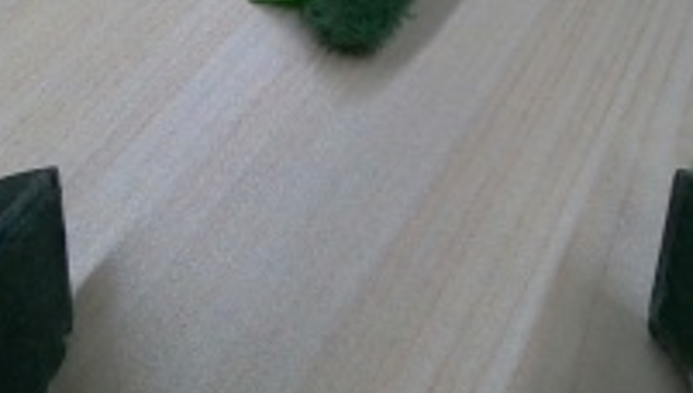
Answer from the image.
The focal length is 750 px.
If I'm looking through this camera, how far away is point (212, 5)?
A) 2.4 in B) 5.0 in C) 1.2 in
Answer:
B)
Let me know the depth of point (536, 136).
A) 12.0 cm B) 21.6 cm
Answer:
A)
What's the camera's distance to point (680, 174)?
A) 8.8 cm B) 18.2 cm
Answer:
A)
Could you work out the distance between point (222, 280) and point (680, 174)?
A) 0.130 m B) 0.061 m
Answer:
B)
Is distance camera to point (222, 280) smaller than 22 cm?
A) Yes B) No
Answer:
A)
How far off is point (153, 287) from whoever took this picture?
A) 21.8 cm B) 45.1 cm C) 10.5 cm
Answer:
C)
